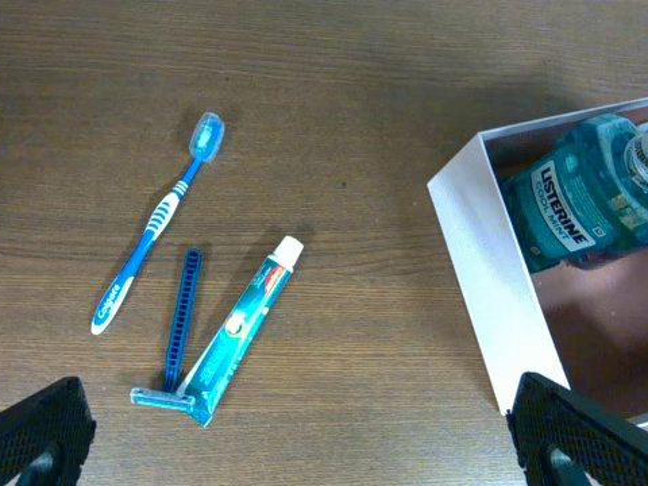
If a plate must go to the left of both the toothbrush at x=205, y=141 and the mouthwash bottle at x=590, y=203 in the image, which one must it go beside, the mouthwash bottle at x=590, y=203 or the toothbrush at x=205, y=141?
the toothbrush

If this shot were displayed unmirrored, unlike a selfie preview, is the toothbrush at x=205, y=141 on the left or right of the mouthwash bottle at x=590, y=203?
left

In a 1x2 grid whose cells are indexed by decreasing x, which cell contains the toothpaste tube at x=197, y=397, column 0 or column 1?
column 1

